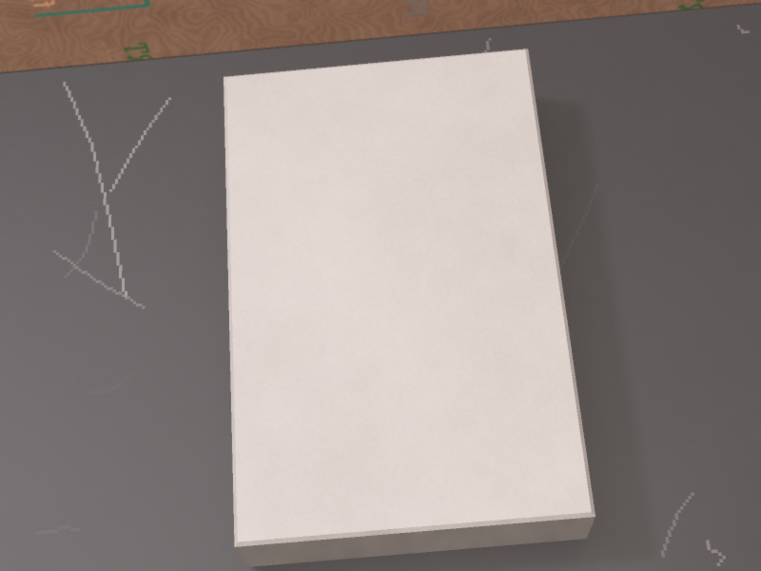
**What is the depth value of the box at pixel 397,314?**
27.3 cm

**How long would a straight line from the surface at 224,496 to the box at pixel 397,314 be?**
5.7 cm

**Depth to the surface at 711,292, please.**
29.4 cm

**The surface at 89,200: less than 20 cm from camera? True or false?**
false

